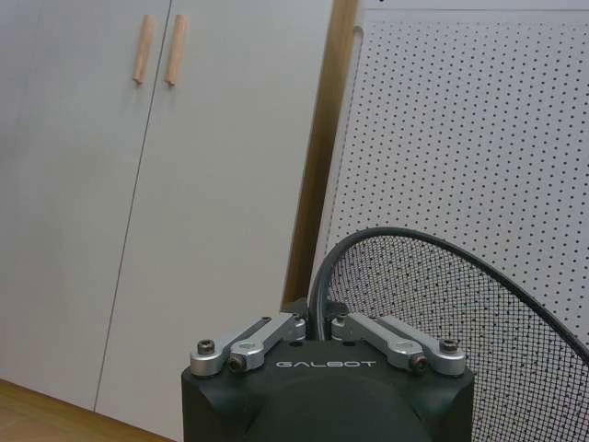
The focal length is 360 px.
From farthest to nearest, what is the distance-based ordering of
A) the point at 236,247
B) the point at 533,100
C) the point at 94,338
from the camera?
the point at 94,338, the point at 236,247, the point at 533,100

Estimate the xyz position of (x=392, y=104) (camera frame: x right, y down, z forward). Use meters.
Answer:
(0.183, -0.229, 0.684)

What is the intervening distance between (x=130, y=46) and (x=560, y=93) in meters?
0.917

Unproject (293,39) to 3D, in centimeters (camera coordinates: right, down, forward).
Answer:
(-0.6, -40.0, 77.4)

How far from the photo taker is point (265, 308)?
742mm

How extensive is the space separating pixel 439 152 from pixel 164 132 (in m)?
0.597

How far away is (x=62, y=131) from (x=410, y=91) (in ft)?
2.739

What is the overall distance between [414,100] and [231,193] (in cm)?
41.0

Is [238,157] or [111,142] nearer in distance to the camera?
[238,157]

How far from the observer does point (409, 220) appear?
0.660m

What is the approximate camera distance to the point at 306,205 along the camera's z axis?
76.4 cm

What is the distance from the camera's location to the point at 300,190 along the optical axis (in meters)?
0.741

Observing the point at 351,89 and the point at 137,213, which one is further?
the point at 137,213

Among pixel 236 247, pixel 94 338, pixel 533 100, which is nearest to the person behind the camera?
pixel 533 100

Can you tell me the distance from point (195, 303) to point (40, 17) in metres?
0.863

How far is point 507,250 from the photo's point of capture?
61.7 cm

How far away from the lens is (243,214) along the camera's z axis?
0.771m

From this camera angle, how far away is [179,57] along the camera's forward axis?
0.838 meters

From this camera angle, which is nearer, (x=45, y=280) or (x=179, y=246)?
(x=179, y=246)

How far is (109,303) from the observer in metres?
0.838

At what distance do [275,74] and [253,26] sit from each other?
0.129 m

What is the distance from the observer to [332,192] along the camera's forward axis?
2.310ft

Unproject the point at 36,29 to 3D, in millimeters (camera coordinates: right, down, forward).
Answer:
(-683, -515, 949)
